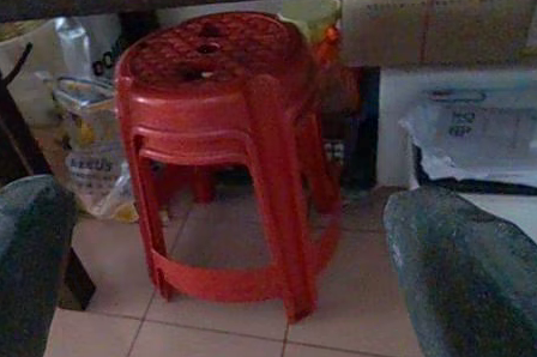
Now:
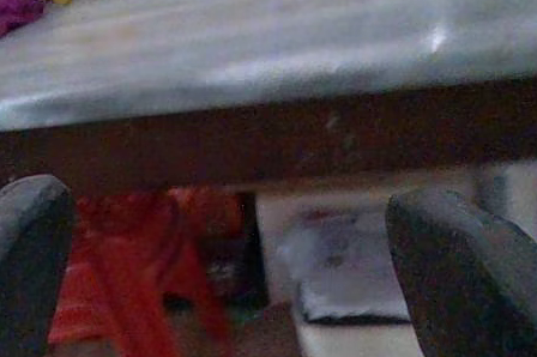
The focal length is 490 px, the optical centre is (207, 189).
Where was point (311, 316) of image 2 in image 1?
[430, 176]
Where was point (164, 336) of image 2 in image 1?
[293, 175]
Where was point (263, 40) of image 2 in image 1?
out of view
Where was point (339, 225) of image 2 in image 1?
[466, 103]
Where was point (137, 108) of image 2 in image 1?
out of view
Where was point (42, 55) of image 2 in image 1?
out of view
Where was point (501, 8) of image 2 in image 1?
out of view
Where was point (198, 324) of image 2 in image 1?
[306, 195]
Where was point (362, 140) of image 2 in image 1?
out of view
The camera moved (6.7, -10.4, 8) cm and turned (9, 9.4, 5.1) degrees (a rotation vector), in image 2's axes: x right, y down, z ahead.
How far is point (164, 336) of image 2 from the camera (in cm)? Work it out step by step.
In image 1: (293, 175)
Lens distortion: small
Corrected for the turn = (293, 175) rotated by (-9, -9.4, -5.1) degrees = (214, 248)
Disparity in y = 248 - 336 = -88 px
Pixels from centre = 248 - 189 = 59 px
Depth = (focal length × move down - pixels from centre × move ahead) / disparity = (490 × (-10.4) - 59 × 8) / (-88) = (-5096 - 472) / (-88) = -5568 / (-88) = 63.3 cm
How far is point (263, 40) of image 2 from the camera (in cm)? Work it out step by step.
In image 1: out of view, so can't triangulate
Depth ≈ 30.0 cm
